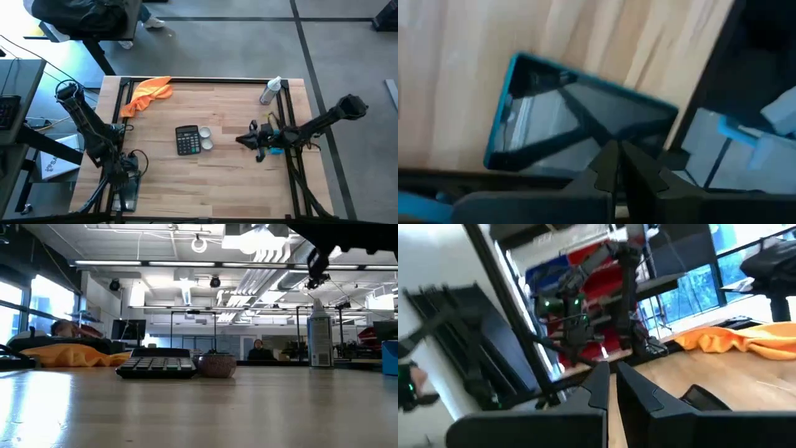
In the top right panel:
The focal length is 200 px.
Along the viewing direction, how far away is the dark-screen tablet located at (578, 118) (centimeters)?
approx. 21.2 centimeters
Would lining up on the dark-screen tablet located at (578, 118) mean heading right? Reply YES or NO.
NO
